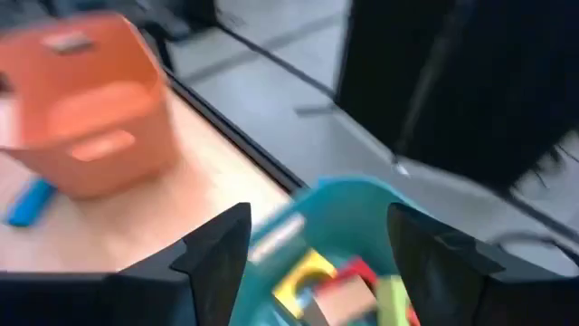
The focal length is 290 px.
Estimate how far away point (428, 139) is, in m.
1.34
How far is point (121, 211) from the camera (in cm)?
36.9
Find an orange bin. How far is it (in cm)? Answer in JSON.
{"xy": [111, 109], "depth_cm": 48.7}
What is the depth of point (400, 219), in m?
0.09
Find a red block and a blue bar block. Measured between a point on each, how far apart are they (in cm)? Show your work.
Red block: pixel (356, 267), depth ≈ 29.2 cm
Blue bar block: pixel (24, 213), depth ≈ 34.9 cm
Difference across the image ≈ 38.8 cm
Depth difference = 34.9 - 29.2 = 5.7 cm
Distance = sqrt(difference across the image^2 + depth difference^2) = sqrt(38.8^2 + 5.7^2) = 39.2 cm
